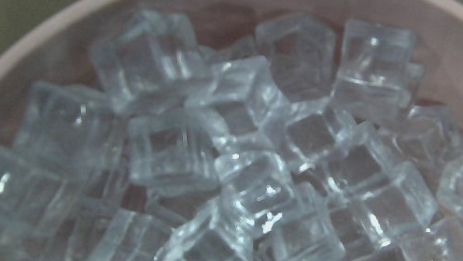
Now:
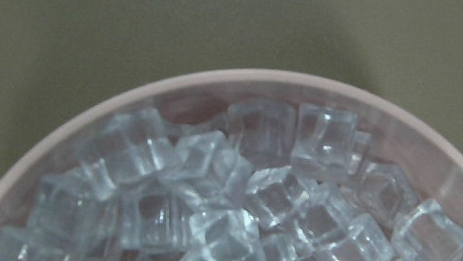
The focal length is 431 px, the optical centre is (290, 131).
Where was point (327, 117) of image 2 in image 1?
[374, 41]
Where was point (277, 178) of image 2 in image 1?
[314, 109]
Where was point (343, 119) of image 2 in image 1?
[394, 42]
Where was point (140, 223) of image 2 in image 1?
[152, 157]
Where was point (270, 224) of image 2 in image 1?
[299, 169]
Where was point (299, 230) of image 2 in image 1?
[329, 179]
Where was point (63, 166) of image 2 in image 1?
[63, 71]
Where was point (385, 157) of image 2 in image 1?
[434, 96]
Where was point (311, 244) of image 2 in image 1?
[343, 195]
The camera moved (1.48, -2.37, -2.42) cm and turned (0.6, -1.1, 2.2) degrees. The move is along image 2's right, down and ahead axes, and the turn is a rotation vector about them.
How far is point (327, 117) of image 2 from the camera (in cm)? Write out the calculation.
Same point in image 1: (374, 41)
Lens distortion: small
Without the rotation = (374, 41) rotated by (-0.6, 1.1, -2.2) degrees = (379, 42)
Parallax in y = 42 - 117 = -75 px
Pixels from centre = 42 - 131 = -89 px
Depth = (focal length × move down - pixels from centre × move ahead) / parallax = (431 × (-2.37) - (-89) × (-2.42)) / (-75) = (-1021.47 - 215.38) / (-75) = -1236.85 / (-75) = 16.5 cm
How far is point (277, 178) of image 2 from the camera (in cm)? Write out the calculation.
Same point in image 1: (314, 109)
Lens distortion: small
Without the rotation = (314, 109) rotated by (-0.6, 1.1, -2.2) degrees = (322, 112)
Parallax in y = 112 - 178 = -66 px
Pixels from centre = 112 - 131 = -19 px
Depth = (focal length × move down - pixels from centre × move ahead) / parallax = (431 × (-2.37) - (-19) × (-2.42)) / (-66) = (-1021.47 - 45.98) / (-66) = -1067.45 / (-66) = 16.2 cm
